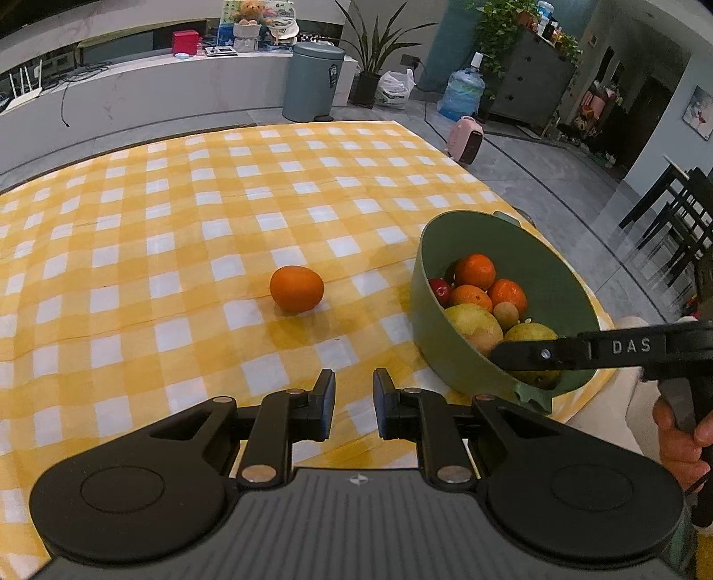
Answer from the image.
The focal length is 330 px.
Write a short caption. Grippers and fruit at a checked table
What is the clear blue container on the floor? A large water bottle
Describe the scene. A black gripper points at a table with a yellow and white checked cloth, where an orange fruit lies by itself. To the right, a hand holds another black gripper that reaches into a tilted green bowl of mixed fruit. Behind the table are a tiled floor, a potted plant, a lidded bin and some dark chairs.
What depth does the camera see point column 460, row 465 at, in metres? 0.06 m
